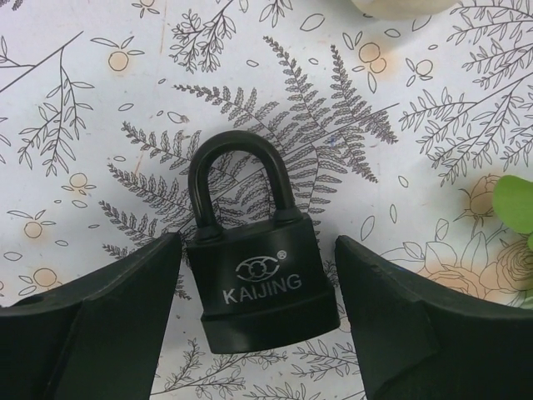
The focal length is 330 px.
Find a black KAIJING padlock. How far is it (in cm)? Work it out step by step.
Position in the image: (267, 292)
Endpoints: (231, 130), (276, 347)
Size in the image = sqrt((276 - 231)**2 + (347 - 130)**2) = 222 px
True size ~ 8.8 cm
Distance = focal length * true size / size in the image = 330 * 8.8 / 222 = 13.1 cm
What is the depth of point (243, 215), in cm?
15.0
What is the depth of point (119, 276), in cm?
9.4
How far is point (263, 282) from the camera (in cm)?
12.8
